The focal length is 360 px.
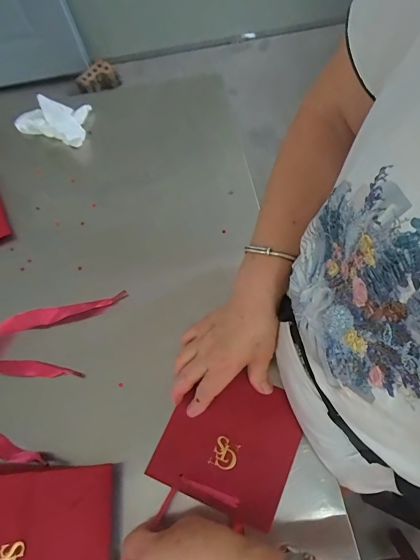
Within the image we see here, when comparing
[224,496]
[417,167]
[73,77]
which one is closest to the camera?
[417,167]

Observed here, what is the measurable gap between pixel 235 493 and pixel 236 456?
35 millimetres

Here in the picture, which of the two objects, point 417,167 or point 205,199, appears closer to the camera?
point 417,167

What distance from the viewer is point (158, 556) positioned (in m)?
0.280

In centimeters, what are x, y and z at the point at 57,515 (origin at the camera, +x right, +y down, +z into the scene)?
(-14.4, 22.3, 33.5)

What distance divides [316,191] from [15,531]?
42.1 centimetres

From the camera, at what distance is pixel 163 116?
0.603 meters

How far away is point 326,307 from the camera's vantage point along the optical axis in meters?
0.276

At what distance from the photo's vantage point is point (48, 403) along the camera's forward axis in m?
0.467

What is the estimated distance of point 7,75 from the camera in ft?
6.109

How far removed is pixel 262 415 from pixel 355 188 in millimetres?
267

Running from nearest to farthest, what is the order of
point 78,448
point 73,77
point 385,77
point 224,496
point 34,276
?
1. point 385,77
2. point 224,496
3. point 78,448
4. point 34,276
5. point 73,77

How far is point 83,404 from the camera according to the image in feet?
1.546

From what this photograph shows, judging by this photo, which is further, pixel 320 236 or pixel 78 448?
pixel 78 448

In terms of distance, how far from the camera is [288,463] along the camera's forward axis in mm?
361

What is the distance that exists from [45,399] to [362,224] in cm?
43.4

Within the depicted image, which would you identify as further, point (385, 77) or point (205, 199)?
point (205, 199)

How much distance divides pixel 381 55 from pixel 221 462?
386 millimetres

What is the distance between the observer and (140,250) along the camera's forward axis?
1.756 ft

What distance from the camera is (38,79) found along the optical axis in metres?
1.933

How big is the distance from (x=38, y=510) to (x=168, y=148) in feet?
1.682

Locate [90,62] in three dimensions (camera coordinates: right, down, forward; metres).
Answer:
(-0.532, -0.978, 1.792)

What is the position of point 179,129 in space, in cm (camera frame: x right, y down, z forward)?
(-4.7, -23.9, 61.3)
